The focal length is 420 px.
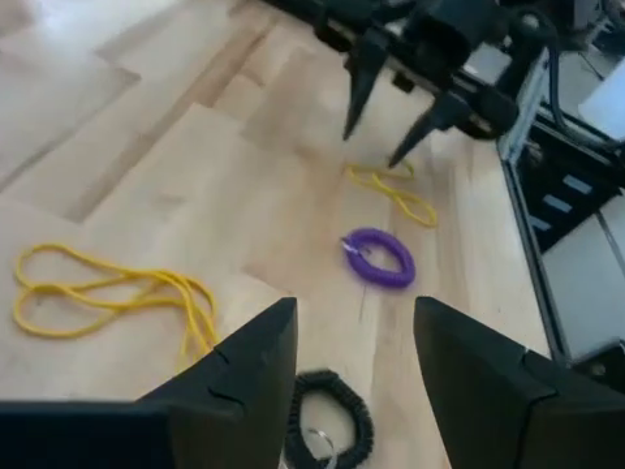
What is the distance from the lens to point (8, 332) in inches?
7.01

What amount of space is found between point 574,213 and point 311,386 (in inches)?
23.65

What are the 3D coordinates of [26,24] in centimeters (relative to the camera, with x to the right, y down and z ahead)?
(-21.6, -15.9, 32.2)

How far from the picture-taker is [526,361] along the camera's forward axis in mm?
70

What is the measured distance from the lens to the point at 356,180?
1.156ft

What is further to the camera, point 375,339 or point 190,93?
point 190,93

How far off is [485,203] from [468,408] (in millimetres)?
369

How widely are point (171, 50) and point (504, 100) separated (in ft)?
0.950

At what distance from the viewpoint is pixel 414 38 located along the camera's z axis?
33.6 centimetres

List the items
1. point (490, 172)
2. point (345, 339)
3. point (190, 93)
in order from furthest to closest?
point (490, 172)
point (190, 93)
point (345, 339)

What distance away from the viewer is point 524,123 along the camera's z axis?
51.6cm

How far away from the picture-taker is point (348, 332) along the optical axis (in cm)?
24.5

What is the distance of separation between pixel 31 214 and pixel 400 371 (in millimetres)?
215

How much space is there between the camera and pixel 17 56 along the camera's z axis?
0.294 m

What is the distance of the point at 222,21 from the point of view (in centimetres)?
45.5

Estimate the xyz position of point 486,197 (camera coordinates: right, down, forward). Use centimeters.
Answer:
(17.6, -3.7, 42.2)

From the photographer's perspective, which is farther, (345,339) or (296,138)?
(296,138)

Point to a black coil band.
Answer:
(324, 417)
